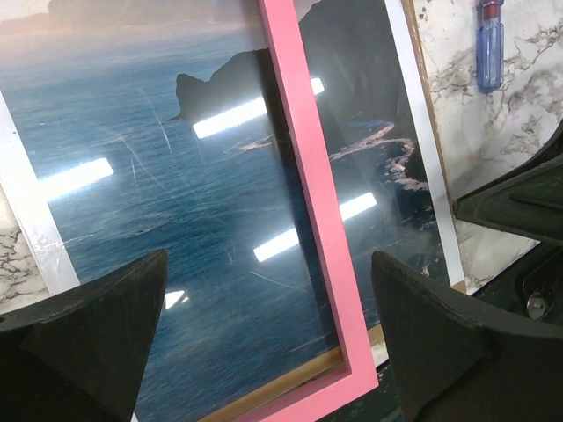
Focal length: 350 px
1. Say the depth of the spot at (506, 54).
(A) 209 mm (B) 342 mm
(B) 342 mm
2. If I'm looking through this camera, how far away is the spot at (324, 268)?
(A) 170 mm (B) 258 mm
(B) 258 mm
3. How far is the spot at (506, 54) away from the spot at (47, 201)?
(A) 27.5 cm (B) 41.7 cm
(B) 41.7 cm
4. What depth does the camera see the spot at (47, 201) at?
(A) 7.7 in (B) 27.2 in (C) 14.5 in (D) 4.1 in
(A) 7.7 in
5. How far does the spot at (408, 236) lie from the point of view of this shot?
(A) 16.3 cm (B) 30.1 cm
(B) 30.1 cm
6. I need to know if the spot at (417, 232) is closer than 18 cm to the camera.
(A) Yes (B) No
(B) No
